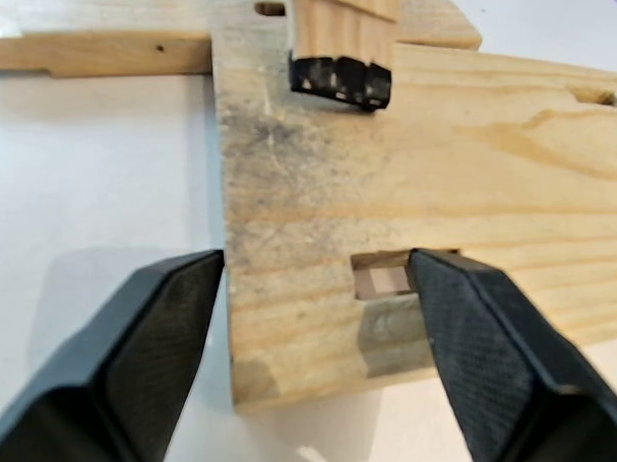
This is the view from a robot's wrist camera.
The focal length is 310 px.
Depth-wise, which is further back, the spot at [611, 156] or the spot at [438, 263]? The spot at [611, 156] is farther.
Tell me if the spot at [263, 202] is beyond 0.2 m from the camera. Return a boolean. false
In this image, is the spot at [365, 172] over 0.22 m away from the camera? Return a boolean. false
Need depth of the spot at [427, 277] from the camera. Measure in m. Roughly 0.085 m.
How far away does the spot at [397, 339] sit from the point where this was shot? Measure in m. 0.090 m.
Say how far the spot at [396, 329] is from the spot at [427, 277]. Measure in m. Approximately 0.019 m.
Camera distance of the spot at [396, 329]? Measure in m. It's about 0.091 m away.
